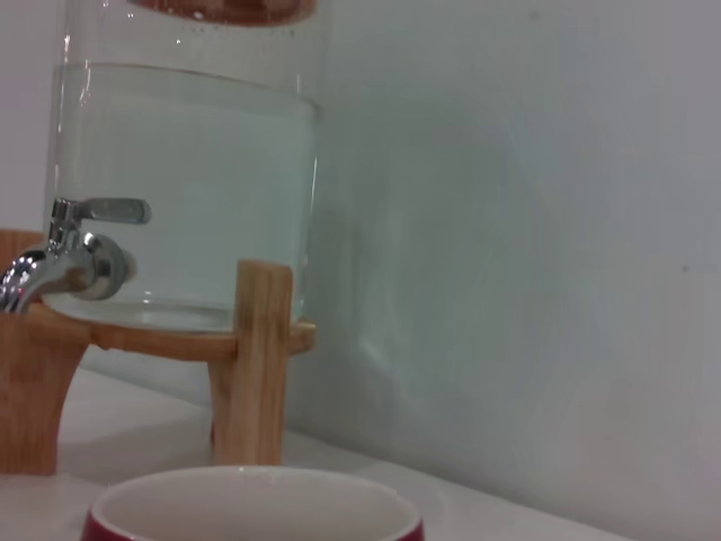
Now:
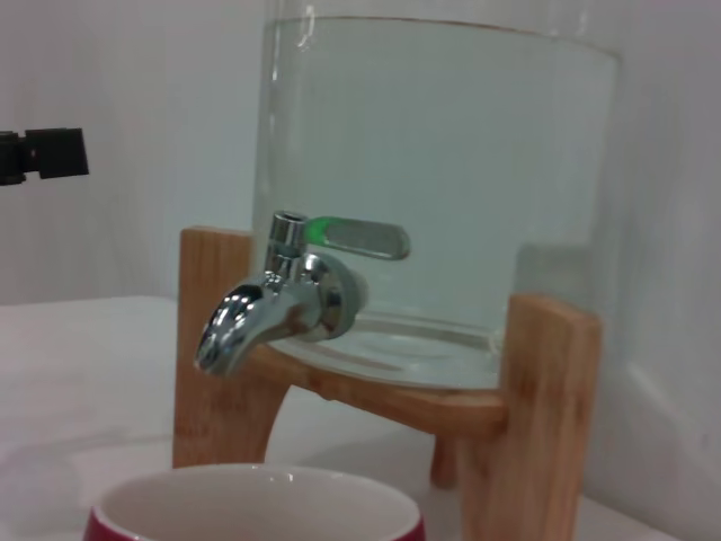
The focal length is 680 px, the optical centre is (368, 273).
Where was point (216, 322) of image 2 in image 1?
[6, 280]
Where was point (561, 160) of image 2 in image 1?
[271, 169]
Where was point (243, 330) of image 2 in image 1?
[28, 282]
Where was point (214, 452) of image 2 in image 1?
[13, 416]
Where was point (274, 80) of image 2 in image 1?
[61, 106]
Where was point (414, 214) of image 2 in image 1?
[166, 204]
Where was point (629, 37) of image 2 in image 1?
[349, 97]
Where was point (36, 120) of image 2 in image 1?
out of view
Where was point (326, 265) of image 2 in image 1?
[99, 241]
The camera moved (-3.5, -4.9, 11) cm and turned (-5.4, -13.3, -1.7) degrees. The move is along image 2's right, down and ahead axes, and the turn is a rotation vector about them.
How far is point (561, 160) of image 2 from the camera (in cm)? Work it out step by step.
Same point in image 1: (271, 169)
Lens distortion: small
Without the rotation = (271, 169) rotated by (5.4, 13.3, 1.7) degrees = (434, 102)
Parallax in x = 434 - 561 = -127 px
Pixels from centre = 434 - 368 = 66 px
Depth = (focal length * move right - pixels from centre * move ahead) / parallax = (680 * (-3.5) - 66 * 11) / (-127) = (-2380 - 726) / (-127) = -3106 / (-127) = 24.5 cm
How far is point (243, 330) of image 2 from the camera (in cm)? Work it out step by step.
Same point in image 1: (28, 282)
Lens distortion: small
Without the rotation = (28, 282) rotated by (5.4, 13.3, 1.7) degrees = (208, 212)
Parallax in y = 212 - 330 = -118 px
Pixels from centre = 212 - 273 = -61 px
Depth = (focal length * move down - pixels from centre * move ahead) / parallax = (680 * (-4.9) - (-61) * 11) / (-118) = (-3332 - (-671)) / (-118) = -2661 / (-118) = 22.6 cm
